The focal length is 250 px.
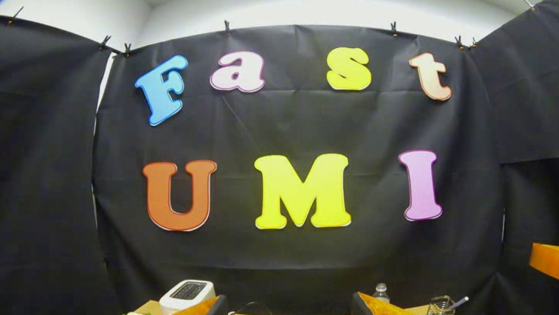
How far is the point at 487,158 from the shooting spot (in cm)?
78.0

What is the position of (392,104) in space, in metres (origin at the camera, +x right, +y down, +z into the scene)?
(0.437, -0.252, 0.889)

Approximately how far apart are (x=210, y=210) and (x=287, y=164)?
32.9 centimetres

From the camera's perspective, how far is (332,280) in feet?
2.49

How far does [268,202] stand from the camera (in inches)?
32.96

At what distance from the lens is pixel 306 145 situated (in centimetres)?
87.6

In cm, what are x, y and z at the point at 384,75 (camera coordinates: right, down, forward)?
(42.0, -40.0, 91.6)

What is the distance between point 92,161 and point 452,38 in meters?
1.88

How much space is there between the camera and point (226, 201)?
2.769 ft

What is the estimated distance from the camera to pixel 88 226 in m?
0.75

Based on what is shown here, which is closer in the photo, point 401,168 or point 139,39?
point 401,168

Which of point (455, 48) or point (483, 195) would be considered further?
point (455, 48)

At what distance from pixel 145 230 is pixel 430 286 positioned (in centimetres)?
115.9

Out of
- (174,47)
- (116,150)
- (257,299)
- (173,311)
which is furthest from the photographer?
(174,47)

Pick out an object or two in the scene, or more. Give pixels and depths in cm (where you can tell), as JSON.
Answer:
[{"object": "white toaster", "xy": [188, 293], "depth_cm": 59.1}, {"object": "wire utensil holder", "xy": [442, 310]}]

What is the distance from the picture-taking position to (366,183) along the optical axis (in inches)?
32.84

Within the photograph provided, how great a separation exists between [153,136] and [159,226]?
40.7 cm

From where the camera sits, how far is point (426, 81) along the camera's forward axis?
89.2cm
